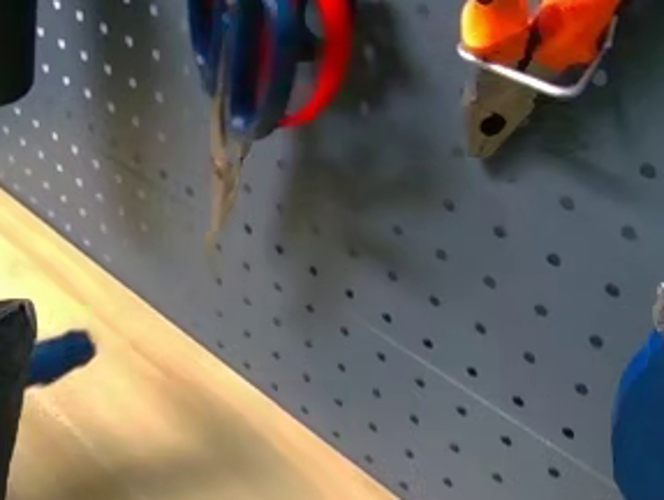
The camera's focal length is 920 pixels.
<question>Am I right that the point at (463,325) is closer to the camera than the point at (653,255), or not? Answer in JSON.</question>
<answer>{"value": false}</answer>
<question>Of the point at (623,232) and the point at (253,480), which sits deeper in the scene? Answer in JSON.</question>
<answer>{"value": "point at (253,480)"}</answer>
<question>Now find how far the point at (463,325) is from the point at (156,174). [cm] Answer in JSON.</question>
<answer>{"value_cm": 22.7}</answer>
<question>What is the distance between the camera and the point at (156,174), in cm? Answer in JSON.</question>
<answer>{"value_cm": 54.5}</answer>
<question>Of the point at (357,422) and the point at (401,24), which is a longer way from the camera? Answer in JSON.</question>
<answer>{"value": "point at (357,422)"}</answer>
